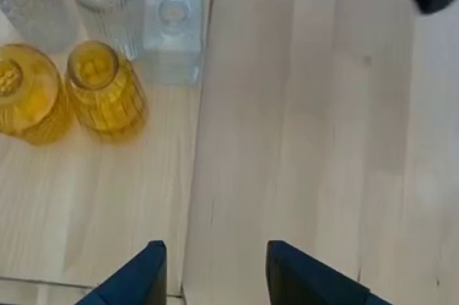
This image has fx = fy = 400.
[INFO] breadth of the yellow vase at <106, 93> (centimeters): 5.3
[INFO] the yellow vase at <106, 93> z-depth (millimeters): 284
